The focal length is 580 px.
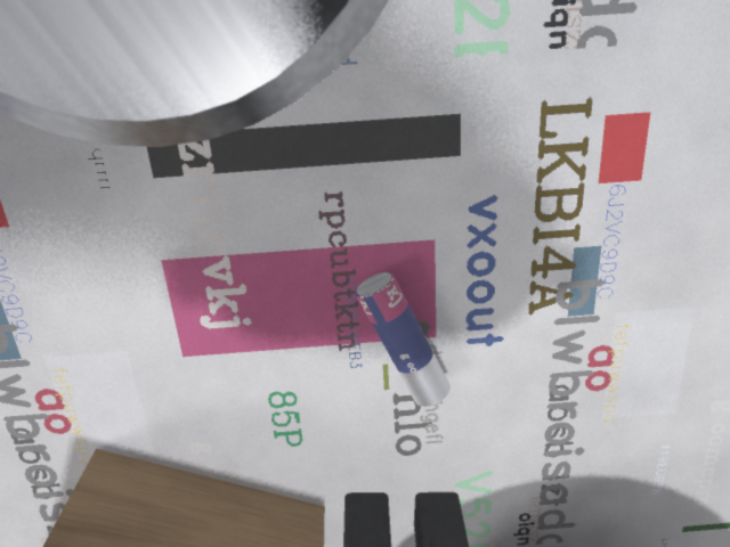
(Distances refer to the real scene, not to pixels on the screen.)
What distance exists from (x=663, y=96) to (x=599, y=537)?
190mm

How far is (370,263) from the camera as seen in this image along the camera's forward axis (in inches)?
7.88

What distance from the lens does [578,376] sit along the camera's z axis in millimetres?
224

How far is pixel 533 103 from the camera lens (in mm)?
181

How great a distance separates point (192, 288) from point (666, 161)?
16.3 centimetres

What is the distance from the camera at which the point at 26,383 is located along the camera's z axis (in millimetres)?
213

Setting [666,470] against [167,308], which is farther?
[666,470]

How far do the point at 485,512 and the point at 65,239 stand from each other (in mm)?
197

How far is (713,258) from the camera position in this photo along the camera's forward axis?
0.21 meters

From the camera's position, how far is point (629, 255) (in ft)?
0.67

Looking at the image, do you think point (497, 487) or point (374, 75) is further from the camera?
point (497, 487)

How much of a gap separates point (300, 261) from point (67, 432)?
0.12 meters

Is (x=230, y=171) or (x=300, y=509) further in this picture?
(x=300, y=509)

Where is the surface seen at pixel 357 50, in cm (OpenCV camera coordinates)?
(-0.2, -6.6, 17.2)

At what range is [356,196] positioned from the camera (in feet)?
0.62

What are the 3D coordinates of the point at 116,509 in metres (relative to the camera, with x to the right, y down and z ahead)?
(-0.088, 0.084, 0.206)

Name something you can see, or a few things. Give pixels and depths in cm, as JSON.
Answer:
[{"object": "battery", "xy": [403, 339], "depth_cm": 19.7}]

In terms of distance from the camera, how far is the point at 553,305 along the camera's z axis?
8.28 inches
